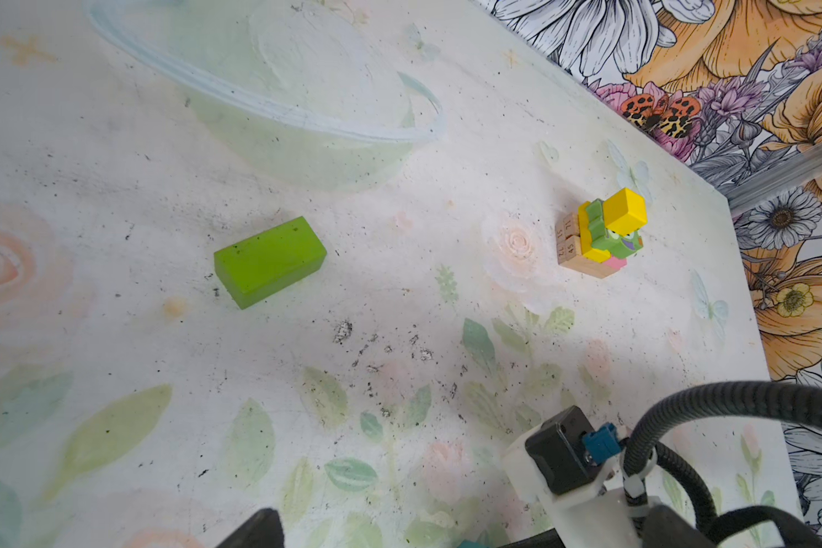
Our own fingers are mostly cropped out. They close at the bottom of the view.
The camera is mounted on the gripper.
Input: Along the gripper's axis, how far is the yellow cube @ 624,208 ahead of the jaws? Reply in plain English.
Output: To be level with the yellow cube @ 624,208, the gripper must still advance 32.2 centimeters.
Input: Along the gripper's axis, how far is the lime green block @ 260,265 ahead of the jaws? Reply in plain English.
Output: To be level with the lime green block @ 260,265, the gripper must still advance 16.4 centimeters.
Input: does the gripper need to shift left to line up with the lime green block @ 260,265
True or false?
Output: true
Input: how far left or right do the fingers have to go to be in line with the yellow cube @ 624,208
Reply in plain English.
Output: Measured left/right from the fingertips, the yellow cube @ 624,208 sits 16.6 centimeters to the right.
